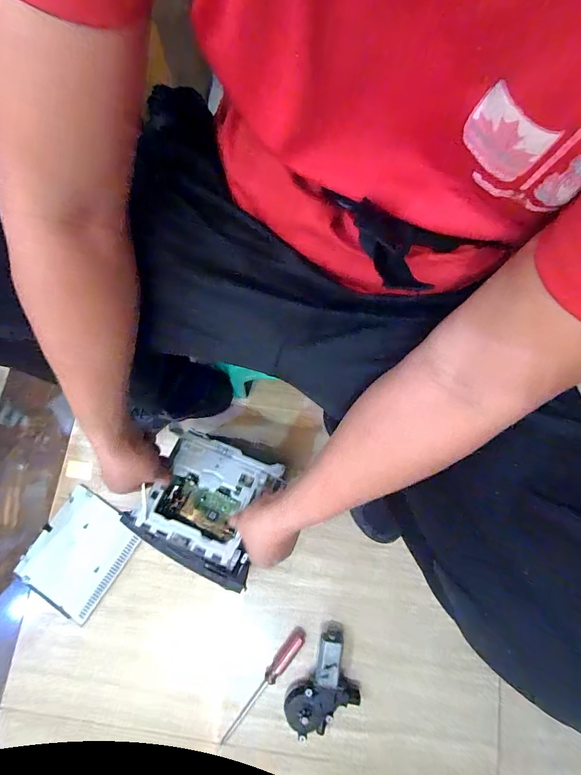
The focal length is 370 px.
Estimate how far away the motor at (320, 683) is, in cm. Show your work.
Opposite edges: (343, 628), (288, 725)
Physical span across the view ≈ 17.9 cm
Span in the image = √((343 − 288)² + (725 − 628)²) = 112 px
Distance from the camera = focal length × physical span / span in the image = 370 × 17.9 / 112 = 59.1 cm
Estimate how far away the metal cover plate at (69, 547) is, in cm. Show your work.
Opposite edges: (115, 508), (44, 600)
Physical span across the view ≈ 20.9 cm
Span in the image = √((115 − 44)² + (600 − 508)²) = 116 px
Distance from the camera = focal length × physical span / span in the image = 370 × 20.9 / 116 = 66.7 cm
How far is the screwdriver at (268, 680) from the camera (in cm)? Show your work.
Opposite edges: (302, 627), (219, 747)
Physical span across the view ≈ 23.8 cm
Span in the image = √((302 − 219)² + (747 − 627)²) = 146 px
Distance from the camera = focal length × physical span / span in the image = 370 × 23.8 / 146 = 60.3 cm
